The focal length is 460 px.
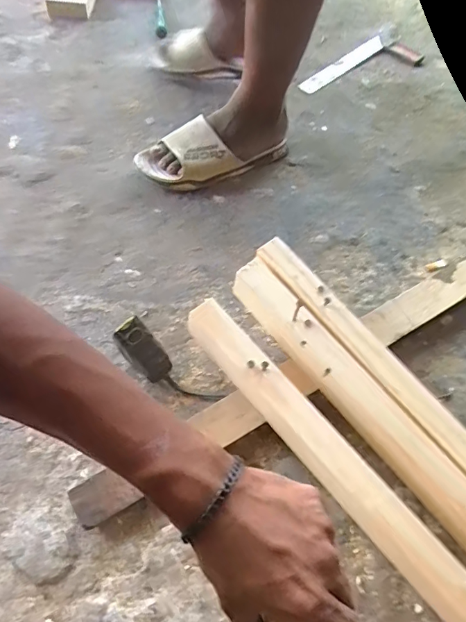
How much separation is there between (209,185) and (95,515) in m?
0.532

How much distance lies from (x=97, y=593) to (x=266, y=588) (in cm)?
27.8

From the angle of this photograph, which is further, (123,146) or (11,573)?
(123,146)

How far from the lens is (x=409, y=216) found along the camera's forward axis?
2.552 ft

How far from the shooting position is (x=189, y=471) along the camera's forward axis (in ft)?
0.929

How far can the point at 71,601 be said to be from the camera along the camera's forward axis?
46.1cm

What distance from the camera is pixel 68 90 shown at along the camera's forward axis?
89.7 cm

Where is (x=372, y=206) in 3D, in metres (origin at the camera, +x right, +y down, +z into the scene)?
(0.242, -0.181, 0.792)

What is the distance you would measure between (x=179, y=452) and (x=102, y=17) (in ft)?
3.922

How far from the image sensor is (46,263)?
675 mm

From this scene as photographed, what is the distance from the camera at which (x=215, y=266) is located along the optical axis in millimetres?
699

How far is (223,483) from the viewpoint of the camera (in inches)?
11.34

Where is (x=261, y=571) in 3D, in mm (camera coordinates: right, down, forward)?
(17, 156, 274)

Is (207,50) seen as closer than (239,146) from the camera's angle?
No

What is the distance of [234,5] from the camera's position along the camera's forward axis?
86.4 centimetres

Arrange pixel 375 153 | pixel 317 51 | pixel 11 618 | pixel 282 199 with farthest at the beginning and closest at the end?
1. pixel 317 51
2. pixel 375 153
3. pixel 282 199
4. pixel 11 618

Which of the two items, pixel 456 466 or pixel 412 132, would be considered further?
pixel 412 132

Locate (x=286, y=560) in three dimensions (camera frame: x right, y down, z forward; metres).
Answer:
(0.032, 0.150, 0.275)

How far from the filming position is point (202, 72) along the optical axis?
94.2 centimetres

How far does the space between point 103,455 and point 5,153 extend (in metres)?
0.681

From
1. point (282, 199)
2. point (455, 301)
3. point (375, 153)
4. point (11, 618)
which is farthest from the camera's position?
point (375, 153)

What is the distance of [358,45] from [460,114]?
310 millimetres

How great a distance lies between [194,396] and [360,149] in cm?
57.5
